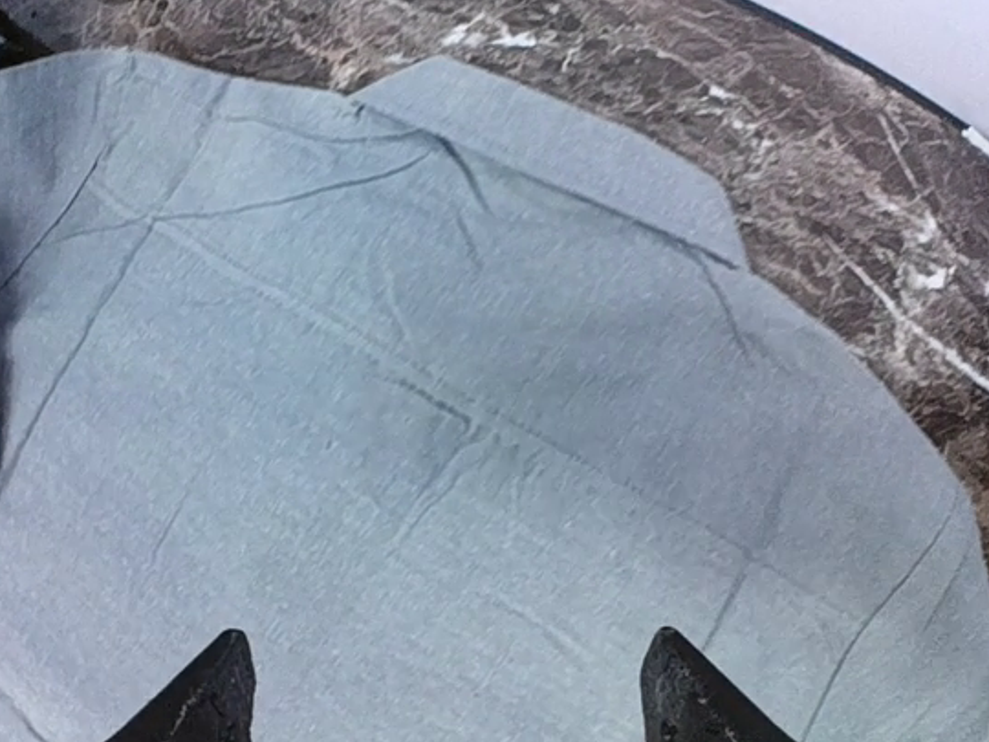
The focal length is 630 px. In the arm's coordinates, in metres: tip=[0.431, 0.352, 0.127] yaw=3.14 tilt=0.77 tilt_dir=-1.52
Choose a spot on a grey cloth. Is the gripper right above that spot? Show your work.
Grey cloth: at (409, 381)
Where the gripper would land: (467, 606)
Gap right in the picture ≈ -0.019 m
Gap up in the picture ≈ 0.077 m
Picture right, in the arm's axes = (cos(yaw), sin(yaw)) = (cos(3.14), sin(3.14)) = (-1.000, 0.002)
Picture up, in the arm's axes = (-sin(yaw), cos(yaw)) = (-0.002, -1.000)
Move = gap right × picture right + gap up × picture up = -0.019 × (-1.000, 0.002) + 0.077 × (-0.002, -1.000) = (0.019, -0.077) m
Goal = tip + move = (0.431, 0.352) + (0.019, -0.077) = (0.450, 0.275) m
Length of the move = √(0.019² + (-0.077)²) = 0.079 m
Lined up (within 0.02 m)? 0.079 ≥ 0.02, so no
